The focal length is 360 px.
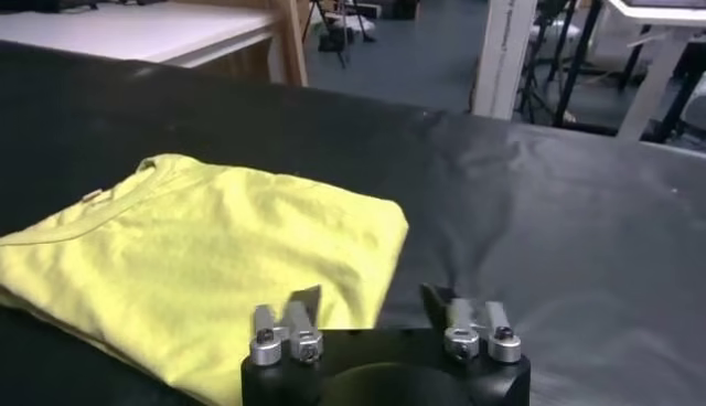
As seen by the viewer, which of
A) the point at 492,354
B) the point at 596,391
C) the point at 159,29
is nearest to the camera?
the point at 492,354

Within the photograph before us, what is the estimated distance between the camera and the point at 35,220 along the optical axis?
349 millimetres

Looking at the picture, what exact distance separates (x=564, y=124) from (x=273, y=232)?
216.9 centimetres

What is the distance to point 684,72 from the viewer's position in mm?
2789

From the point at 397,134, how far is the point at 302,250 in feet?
0.867

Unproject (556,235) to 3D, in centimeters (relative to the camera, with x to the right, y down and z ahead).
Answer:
(17.6, 2.2, 31.4)

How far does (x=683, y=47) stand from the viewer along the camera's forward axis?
3.355 feet

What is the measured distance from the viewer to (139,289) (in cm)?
24.2

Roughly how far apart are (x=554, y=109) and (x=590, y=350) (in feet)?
8.176

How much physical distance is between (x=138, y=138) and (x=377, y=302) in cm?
40.9

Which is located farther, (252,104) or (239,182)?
(252,104)

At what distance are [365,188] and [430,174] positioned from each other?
74mm

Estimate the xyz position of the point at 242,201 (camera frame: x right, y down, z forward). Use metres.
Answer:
(-0.092, -0.007, 0.298)

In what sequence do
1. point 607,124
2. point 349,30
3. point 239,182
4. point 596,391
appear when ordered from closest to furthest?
1. point 596,391
2. point 239,182
3. point 607,124
4. point 349,30

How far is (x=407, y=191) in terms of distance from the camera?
371mm

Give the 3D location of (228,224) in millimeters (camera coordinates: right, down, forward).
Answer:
(-96, 11, 278)

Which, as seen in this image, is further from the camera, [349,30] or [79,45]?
[349,30]

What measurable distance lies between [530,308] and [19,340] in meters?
0.357

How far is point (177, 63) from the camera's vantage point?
854 mm

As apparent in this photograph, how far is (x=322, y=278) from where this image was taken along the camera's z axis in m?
0.259

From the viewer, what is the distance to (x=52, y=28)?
102.2 cm

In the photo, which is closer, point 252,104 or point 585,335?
point 585,335

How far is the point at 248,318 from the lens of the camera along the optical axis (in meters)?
0.250
